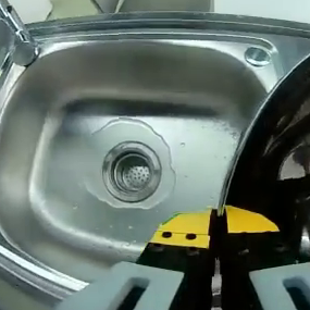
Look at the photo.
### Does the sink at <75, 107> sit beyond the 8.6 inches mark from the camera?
Yep.

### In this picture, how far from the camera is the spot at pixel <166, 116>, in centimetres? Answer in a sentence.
In this image, the depth of the spot at pixel <166, 116> is roughly 42.0 centimetres.

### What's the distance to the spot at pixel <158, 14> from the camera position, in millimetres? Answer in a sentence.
Relative to the camera, the spot at pixel <158, 14> sits at a depth of 311 millimetres.

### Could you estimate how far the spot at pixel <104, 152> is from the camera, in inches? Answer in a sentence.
Seen from the camera, the spot at pixel <104, 152> lies at a depth of 16.9 inches.

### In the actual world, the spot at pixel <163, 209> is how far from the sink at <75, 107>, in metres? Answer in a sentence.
Measured in 3D, the distance from the spot at pixel <163, 209> to the sink at <75, 107> is 0.256 metres.

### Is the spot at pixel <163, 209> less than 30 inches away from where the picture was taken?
Yep.

